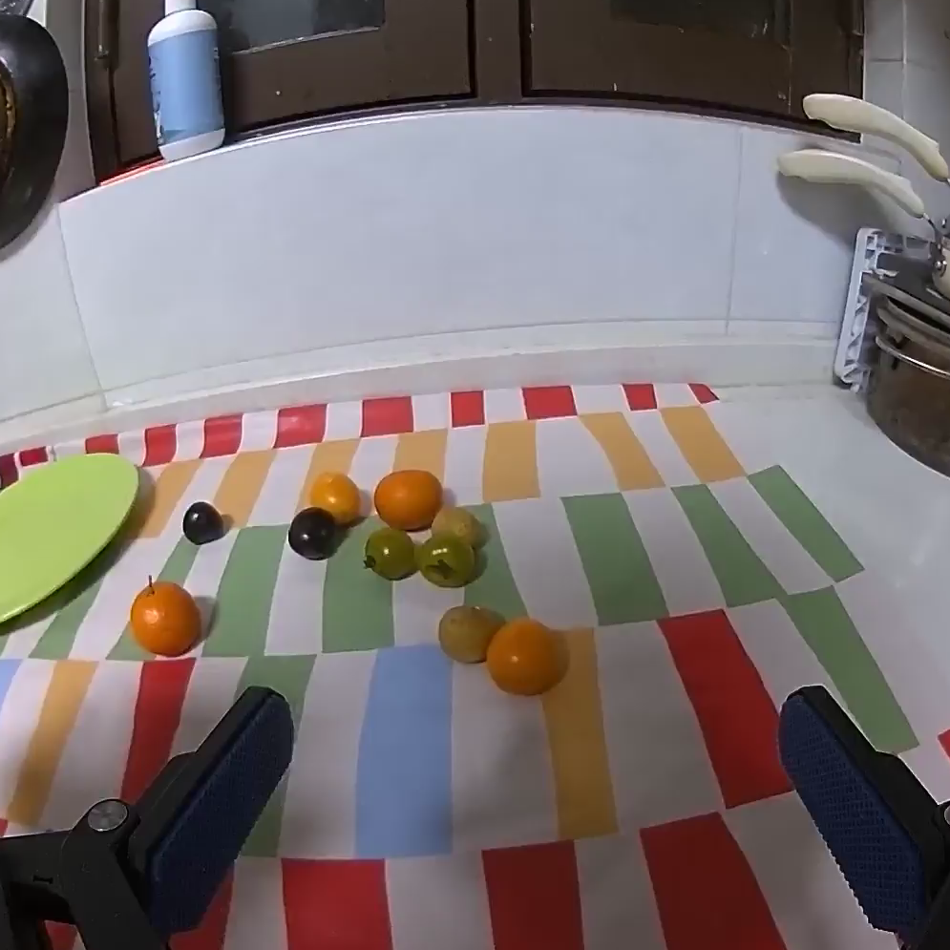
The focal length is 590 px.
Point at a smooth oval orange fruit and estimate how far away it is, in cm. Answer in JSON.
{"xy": [408, 497], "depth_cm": 33.9}
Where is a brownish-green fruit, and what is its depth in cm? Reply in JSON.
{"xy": [466, 631], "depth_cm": 26.2}
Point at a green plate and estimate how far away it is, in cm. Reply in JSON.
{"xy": [36, 532], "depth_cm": 34.9}
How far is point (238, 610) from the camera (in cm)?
29.7
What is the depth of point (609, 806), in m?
0.209
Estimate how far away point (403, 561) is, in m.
0.313
